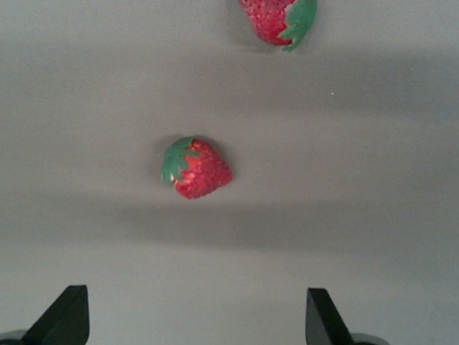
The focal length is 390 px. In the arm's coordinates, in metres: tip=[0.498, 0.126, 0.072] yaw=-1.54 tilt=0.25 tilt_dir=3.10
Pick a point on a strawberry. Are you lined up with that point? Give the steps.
Strawberry: at (279, 4)
Going straight down, the gripper lands at: (210, 204)
Gap right in the picture ≈ 0.035 m
Gap up in the picture ≈ 0.114 m
Picture right, in the arm's axes = (cos(yaw), sin(yaw)) = (cos(-1.54), sin(-1.54)) = (0.031, -1.000)
Picture up, in the arm's axes = (-sin(yaw), cos(yaw)) = (1.000, 0.031)
Move = gap right × picture right + gap up × picture up = 0.035 × (0.031, -1.000) + 0.114 × (1.000, 0.031) = (0.115, -0.031) m
Target = tip + move = (0.498, 0.126) + (0.115, -0.031) = (0.613, 0.095) m
Distance to move = √(0.115² + (-0.031)²) = 0.119 m
Lined up (within 0.02 m)? 0.119 ≥ 0.02, so no
